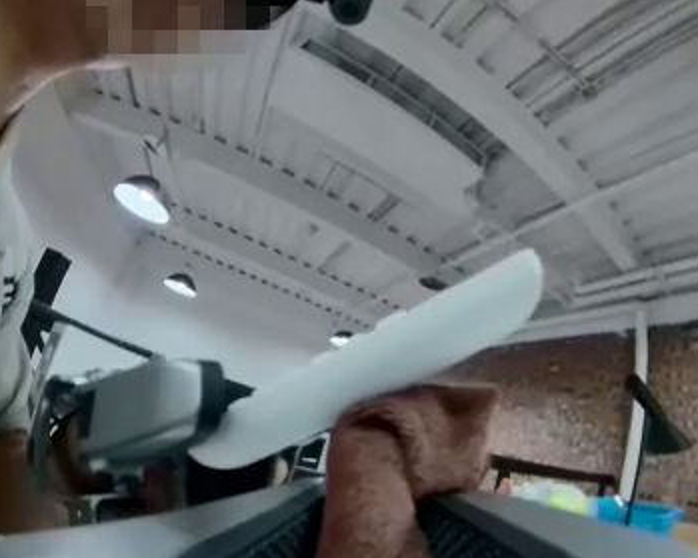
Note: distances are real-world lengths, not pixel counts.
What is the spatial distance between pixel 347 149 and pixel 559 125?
1.516 m

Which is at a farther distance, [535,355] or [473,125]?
[535,355]

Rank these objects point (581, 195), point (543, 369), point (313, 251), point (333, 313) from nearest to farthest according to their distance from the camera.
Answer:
point (581, 195) → point (543, 369) → point (313, 251) → point (333, 313)

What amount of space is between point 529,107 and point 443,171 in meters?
0.718

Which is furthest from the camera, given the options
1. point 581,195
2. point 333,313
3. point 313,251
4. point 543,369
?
point 333,313

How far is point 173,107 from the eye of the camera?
2614 millimetres

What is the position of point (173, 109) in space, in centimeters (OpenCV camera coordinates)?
(-169.1, -168.9, 264.1)

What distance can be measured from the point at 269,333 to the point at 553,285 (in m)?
5.021

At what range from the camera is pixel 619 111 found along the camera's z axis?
4.570 feet

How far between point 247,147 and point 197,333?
3.864 metres

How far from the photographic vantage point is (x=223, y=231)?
467.9 cm

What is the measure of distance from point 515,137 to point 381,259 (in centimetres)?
260.8

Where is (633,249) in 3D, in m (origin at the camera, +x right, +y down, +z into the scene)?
(2.430, -0.374, 2.024)

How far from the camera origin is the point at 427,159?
6.756ft

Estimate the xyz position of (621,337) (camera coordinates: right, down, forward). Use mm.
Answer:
(2643, 455, 2254)

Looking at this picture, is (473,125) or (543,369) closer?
(473,125)

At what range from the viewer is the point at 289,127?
2.496 m

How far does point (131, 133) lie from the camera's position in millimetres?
2623

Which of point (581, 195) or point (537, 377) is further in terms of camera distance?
point (537, 377)

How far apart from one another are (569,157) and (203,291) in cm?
589.8

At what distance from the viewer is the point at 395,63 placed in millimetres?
1794

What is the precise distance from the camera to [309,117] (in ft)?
6.997

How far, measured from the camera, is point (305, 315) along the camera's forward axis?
20.717 ft
